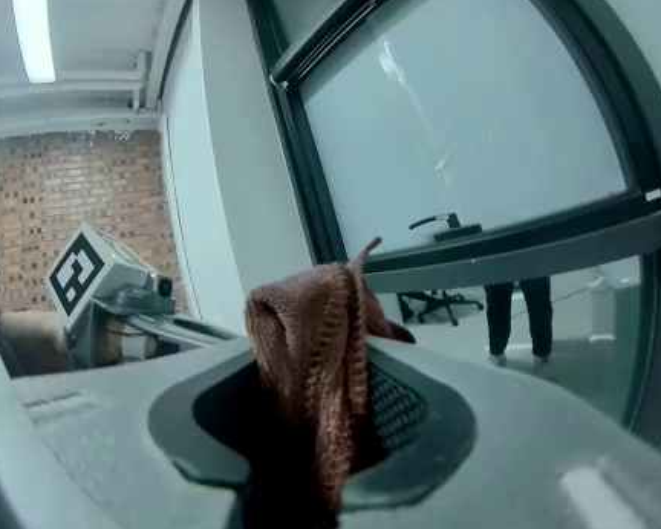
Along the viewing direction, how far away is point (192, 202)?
About 93.0cm
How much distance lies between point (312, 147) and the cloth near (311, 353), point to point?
About 86.4cm
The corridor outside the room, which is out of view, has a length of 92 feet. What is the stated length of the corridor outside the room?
92 feet
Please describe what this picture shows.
A reddish-brown textured cloth hangs over a dark opening in a pale grey surface, with a dark-framed window and a person's legs behind it.
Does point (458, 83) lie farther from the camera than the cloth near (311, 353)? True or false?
True
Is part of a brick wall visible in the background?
Yes, it is.
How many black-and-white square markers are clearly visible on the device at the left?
There is one clearly visible marker.
